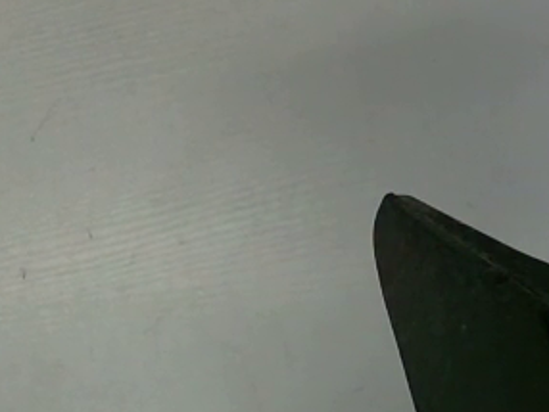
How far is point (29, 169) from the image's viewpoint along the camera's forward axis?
0.371 metres

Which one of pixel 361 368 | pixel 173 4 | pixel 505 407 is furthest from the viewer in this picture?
pixel 173 4

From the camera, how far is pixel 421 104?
0.357 m

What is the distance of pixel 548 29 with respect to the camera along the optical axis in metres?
0.356

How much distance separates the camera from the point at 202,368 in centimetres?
35.3

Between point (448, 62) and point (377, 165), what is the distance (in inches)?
2.29

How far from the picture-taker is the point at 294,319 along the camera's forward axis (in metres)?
0.352

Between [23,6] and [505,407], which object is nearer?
[505,407]

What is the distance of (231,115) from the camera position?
0.365 m

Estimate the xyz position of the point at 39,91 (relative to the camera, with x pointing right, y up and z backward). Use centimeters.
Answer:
(-12.1, 5.9, -37.5)

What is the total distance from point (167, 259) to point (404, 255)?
0.235 m

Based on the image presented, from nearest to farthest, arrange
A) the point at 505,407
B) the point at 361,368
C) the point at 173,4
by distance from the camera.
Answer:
1. the point at 505,407
2. the point at 361,368
3. the point at 173,4

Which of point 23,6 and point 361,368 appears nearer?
point 361,368

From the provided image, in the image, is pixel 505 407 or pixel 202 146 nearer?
pixel 505 407

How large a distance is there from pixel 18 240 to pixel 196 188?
0.307 ft

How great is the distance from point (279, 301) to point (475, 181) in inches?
3.99

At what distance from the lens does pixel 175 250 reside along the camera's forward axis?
0.360m

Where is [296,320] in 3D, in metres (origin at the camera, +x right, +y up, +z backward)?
(0.009, -0.050, -0.351)

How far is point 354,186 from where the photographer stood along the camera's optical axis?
1.167 ft

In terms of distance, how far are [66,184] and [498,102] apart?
8.10 inches

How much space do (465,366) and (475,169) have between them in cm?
24.9

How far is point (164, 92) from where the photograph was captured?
0.369 m

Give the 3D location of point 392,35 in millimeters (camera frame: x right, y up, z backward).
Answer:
(55, 81, -362)
